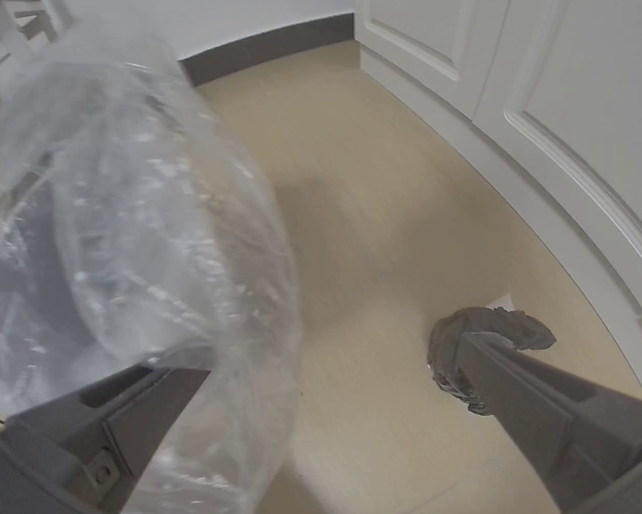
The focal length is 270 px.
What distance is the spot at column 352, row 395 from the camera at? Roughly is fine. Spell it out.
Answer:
Thirty-one centimetres
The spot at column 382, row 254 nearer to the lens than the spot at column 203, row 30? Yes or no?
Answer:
Yes
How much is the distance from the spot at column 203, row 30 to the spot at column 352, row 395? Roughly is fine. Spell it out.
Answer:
Eighty-six centimetres
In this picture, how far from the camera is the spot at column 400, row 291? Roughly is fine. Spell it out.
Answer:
Thirty-five centimetres
